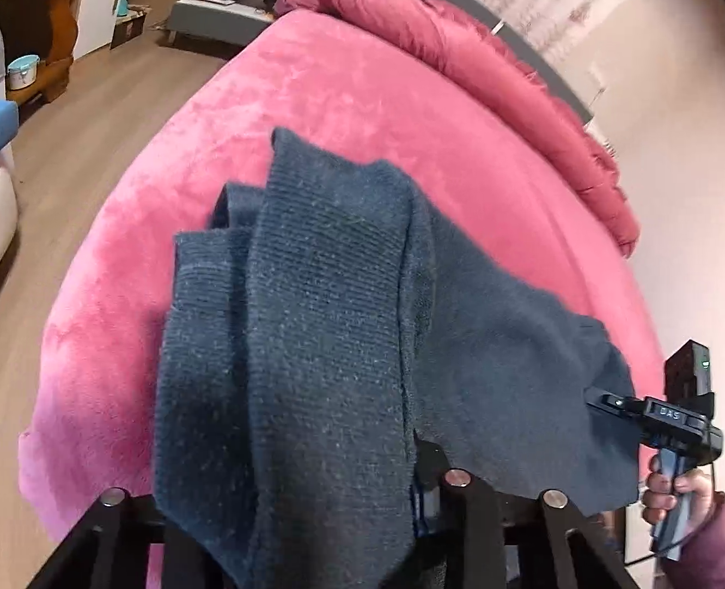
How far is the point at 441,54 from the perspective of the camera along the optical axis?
762 mm

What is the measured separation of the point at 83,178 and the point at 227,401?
0.94 meters

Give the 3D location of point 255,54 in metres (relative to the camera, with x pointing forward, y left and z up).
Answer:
(0.349, 0.134, 0.331)

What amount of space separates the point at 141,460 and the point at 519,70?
166.4 cm

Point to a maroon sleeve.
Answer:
(724,554)

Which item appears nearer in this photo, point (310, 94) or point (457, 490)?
point (457, 490)

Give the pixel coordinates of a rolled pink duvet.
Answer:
(445, 37)

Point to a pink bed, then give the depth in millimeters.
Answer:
(336, 108), 336 millimeters

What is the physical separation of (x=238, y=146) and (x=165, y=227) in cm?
10.2

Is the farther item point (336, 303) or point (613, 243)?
point (613, 243)

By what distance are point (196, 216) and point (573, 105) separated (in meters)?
2.46

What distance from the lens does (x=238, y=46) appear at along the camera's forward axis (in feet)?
3.97

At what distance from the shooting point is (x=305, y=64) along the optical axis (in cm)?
38.5

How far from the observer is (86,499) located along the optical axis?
7.7cm

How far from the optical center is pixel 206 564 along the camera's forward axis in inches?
1.75

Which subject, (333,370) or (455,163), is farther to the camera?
(455,163)

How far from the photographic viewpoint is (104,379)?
0.346 feet

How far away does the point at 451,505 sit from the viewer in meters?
0.07

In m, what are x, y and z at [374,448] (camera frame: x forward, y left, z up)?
(0.077, -0.003, -0.038)

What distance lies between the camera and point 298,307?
84 mm
